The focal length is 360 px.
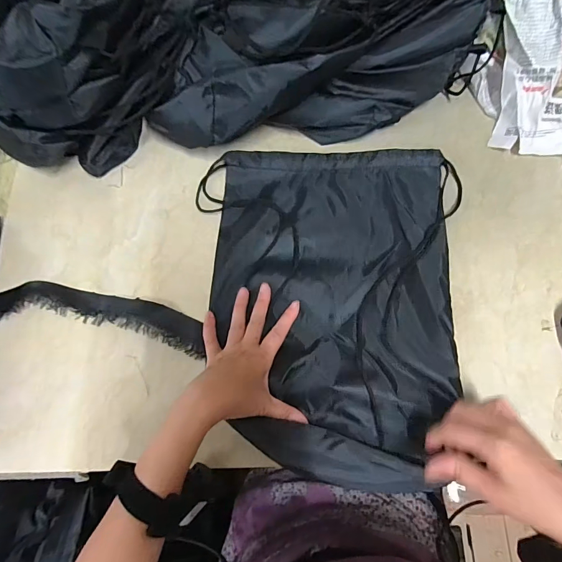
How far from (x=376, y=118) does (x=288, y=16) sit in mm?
146

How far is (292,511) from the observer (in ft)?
1.494

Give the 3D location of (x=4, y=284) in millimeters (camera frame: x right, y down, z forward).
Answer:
(-335, 8, 481)

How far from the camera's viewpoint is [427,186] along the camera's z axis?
454mm

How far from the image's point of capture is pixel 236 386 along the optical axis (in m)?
0.335

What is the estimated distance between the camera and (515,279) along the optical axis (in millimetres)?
410

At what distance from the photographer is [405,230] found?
0.435 metres

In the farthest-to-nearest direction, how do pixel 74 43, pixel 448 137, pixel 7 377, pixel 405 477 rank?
pixel 448 137
pixel 7 377
pixel 74 43
pixel 405 477

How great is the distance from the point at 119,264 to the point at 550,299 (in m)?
0.518

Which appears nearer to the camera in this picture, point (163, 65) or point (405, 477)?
point (405, 477)

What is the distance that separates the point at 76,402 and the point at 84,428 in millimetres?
31

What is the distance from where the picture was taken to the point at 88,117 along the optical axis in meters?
0.457

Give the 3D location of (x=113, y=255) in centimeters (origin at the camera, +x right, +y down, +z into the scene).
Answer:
(-20.4, -2.8, 47.6)

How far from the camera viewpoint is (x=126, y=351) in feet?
1.398

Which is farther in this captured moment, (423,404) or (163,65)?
(163,65)

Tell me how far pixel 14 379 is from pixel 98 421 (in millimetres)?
115

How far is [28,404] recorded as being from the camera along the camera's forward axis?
422 millimetres

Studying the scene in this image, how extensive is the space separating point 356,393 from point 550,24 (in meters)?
0.498

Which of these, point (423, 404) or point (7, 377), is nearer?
point (423, 404)

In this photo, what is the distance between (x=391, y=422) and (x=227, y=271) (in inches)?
9.95

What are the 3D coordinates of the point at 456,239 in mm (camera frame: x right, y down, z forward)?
(217, -50, 434)

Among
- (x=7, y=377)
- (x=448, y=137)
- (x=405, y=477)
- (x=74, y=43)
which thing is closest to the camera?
(x=405, y=477)

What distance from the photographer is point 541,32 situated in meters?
0.446
